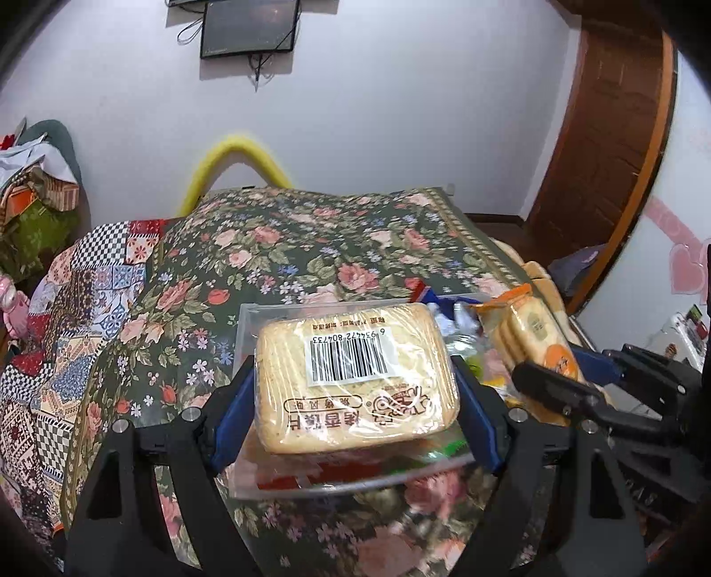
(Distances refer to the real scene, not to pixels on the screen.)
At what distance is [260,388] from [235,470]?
97mm

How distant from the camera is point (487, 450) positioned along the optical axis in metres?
0.064

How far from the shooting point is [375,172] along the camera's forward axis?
1.395 metres

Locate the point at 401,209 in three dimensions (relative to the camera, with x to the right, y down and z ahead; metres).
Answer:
(0.094, -0.159, 0.543)

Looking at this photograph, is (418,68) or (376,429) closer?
(376,429)

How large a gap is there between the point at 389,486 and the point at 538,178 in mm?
2314

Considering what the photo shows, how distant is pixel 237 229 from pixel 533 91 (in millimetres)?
2015

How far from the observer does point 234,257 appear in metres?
0.354

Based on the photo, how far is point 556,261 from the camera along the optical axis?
1442 millimetres

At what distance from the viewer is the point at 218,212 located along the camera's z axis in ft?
1.515

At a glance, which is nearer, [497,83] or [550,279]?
[550,279]

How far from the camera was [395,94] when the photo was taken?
1.101 m

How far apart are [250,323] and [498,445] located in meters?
0.205

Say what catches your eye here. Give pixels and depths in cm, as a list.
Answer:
- toast pack (356, 377): 9.2 cm

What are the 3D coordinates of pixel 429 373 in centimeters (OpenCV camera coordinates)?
(2.6, 3.1, 9.2)

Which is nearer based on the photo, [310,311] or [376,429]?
[376,429]

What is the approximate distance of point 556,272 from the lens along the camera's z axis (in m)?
1.397

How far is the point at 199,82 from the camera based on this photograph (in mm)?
777
